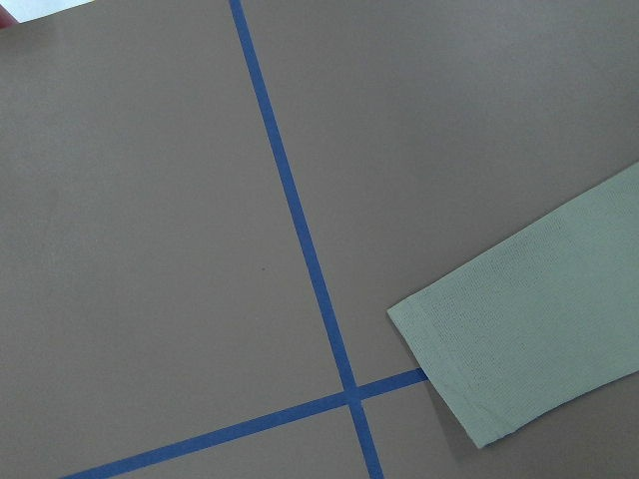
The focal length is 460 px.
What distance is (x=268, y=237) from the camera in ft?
1.239

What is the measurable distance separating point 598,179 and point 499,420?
209 millimetres

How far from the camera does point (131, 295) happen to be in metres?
0.373

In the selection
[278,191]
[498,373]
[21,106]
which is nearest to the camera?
[498,373]

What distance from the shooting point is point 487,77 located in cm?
39.7

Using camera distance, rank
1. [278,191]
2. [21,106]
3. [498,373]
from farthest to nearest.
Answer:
1. [21,106]
2. [278,191]
3. [498,373]

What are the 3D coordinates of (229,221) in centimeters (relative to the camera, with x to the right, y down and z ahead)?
(-7.5, -1.7, 38.2)

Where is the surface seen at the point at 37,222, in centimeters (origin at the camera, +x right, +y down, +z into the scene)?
(-23.7, -1.7, 38.8)

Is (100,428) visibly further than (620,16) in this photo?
No

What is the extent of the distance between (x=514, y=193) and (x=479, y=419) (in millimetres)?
179

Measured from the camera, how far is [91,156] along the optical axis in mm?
398

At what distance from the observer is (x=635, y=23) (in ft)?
1.318

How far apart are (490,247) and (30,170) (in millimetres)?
391

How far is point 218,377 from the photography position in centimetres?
35.8

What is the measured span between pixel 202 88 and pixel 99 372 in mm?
250

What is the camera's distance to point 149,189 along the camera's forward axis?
0.390 metres

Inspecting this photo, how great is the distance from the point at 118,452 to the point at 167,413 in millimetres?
46

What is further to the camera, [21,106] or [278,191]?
[21,106]

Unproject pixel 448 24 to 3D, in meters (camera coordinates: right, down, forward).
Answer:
(0.113, -0.192, 0.408)

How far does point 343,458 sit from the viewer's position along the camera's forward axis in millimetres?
343

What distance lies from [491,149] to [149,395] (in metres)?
0.337

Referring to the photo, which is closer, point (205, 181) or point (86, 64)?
point (205, 181)

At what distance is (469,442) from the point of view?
1.122ft
